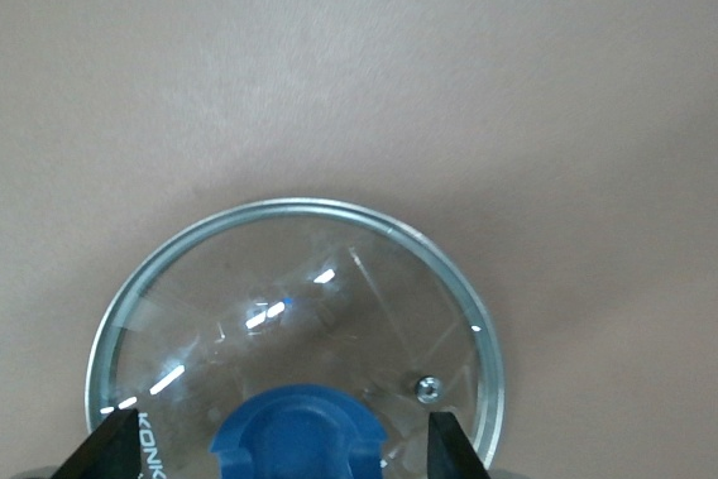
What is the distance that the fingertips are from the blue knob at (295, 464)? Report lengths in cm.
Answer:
~1.4 cm
